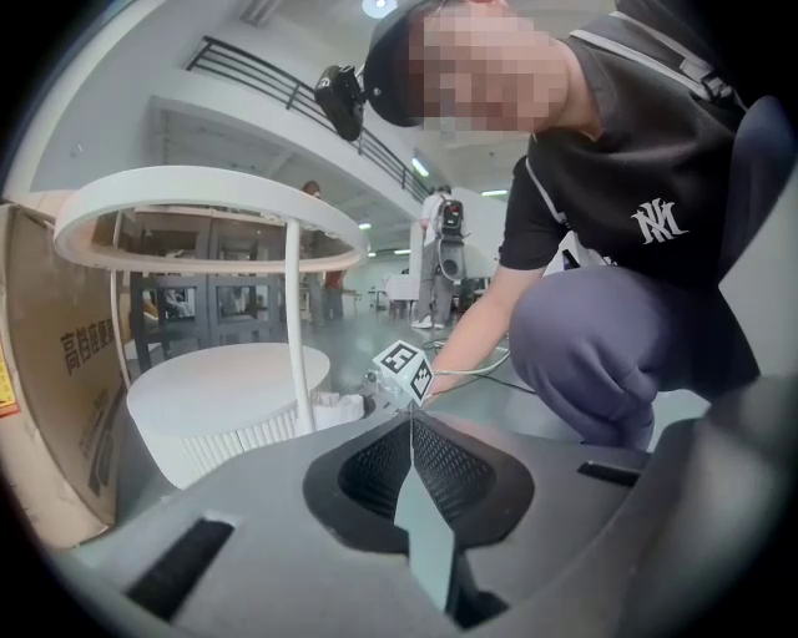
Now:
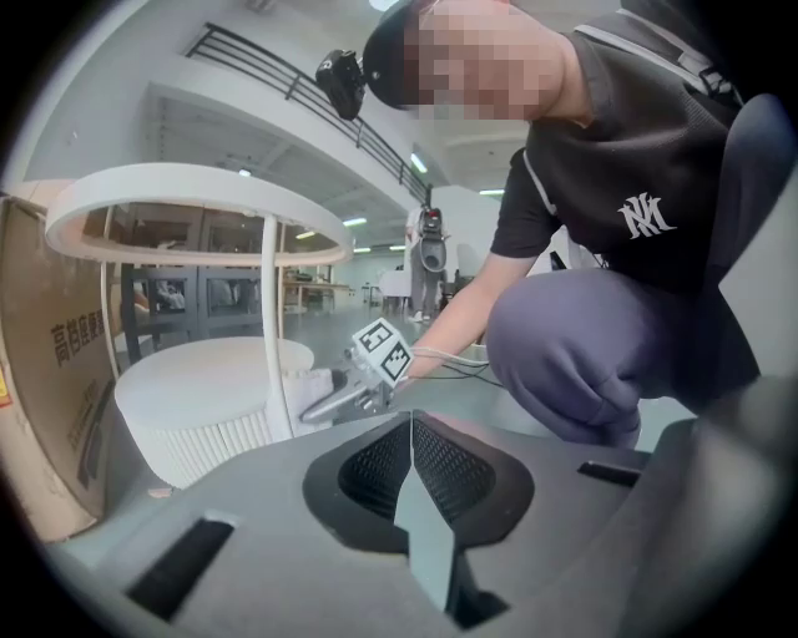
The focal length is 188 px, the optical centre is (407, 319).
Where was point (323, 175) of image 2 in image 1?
[326, 182]
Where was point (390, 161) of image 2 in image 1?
[392, 166]
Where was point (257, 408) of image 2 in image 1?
[276, 414]
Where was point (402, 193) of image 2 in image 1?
[405, 198]
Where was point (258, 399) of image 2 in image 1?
[277, 405]
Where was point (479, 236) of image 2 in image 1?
[483, 237]
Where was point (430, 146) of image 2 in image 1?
[431, 150]
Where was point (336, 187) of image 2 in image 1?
[339, 193]
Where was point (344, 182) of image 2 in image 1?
[348, 188]
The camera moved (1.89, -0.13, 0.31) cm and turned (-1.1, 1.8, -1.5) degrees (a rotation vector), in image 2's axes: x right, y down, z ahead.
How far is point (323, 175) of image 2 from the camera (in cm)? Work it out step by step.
Same point in image 1: (326, 182)
Lens distortion: too large to triangulate
Estimated depth ≈ 270.1 cm
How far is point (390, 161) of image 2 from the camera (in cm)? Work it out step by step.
Same point in image 1: (392, 166)
Lens distortion: too large to triangulate
Estimated depth ≈ 315.0 cm
